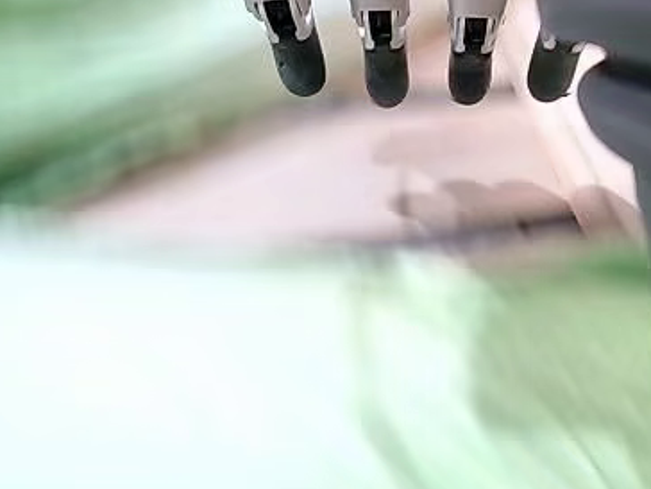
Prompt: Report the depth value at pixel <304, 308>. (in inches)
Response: 8.3 in

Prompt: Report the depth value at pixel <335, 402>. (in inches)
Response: 7.7 in

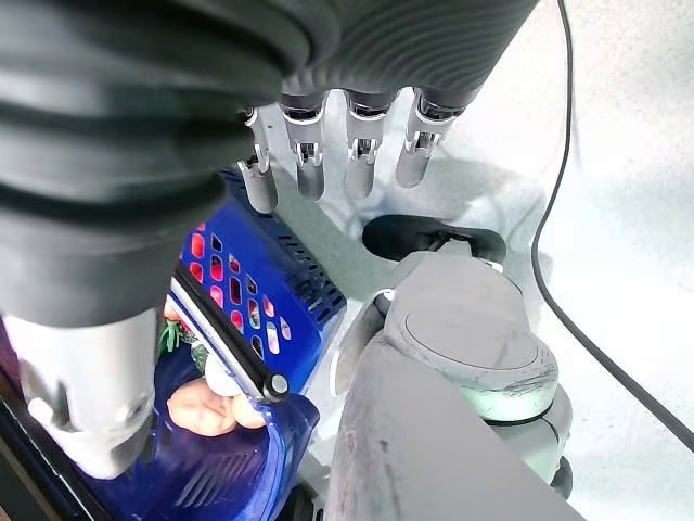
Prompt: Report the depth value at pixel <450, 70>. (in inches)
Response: 3.5 in

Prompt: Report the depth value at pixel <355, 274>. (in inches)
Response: 24.4 in

